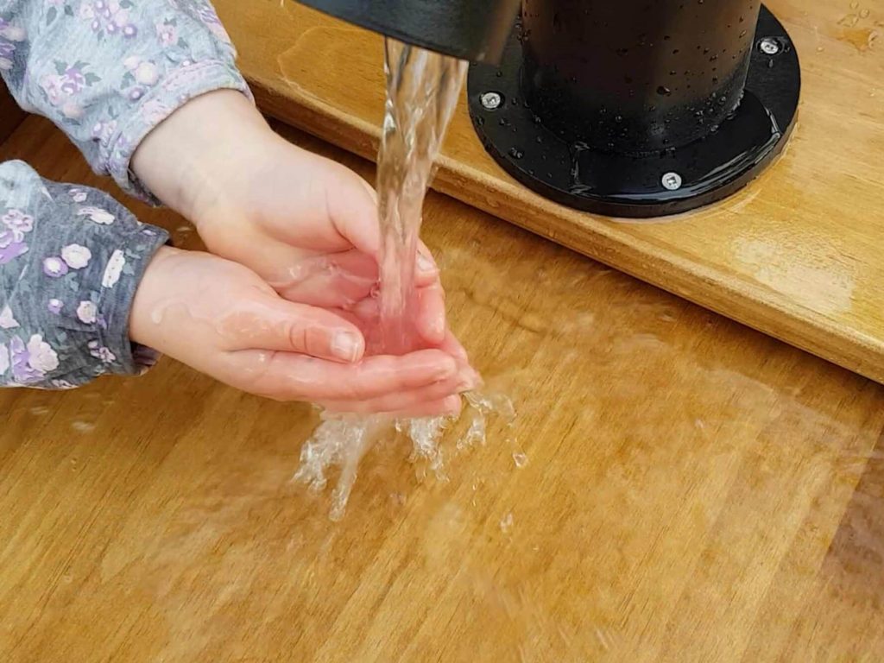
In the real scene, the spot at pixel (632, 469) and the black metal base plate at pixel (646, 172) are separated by 12.5 centimetres, point to point.
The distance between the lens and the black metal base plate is 59.7 centimetres.
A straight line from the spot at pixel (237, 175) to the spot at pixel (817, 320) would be 22.5 centimetres long.
